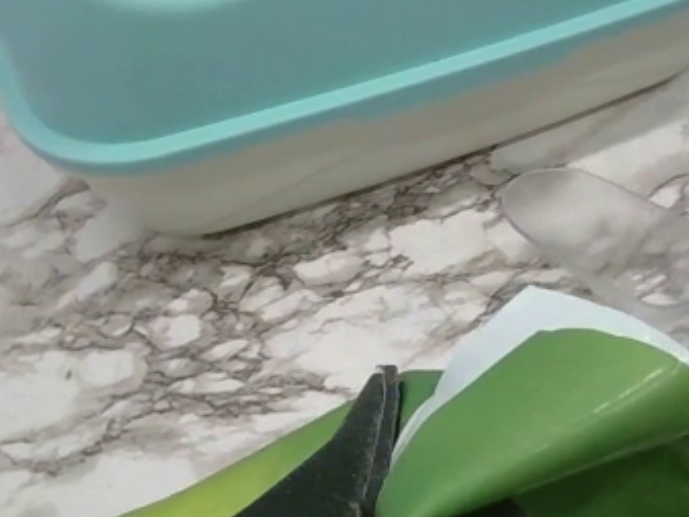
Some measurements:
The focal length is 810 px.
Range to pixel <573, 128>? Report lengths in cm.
51.3 cm from the camera.
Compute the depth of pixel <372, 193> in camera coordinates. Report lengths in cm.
That's 50.9 cm.
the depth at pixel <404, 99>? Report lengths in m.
Somewhere near 0.425 m.
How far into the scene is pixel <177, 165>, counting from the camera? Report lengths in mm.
422 mm from the camera.
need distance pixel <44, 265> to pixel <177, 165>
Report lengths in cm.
Roughly 14.9 cm.
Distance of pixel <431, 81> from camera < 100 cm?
yes
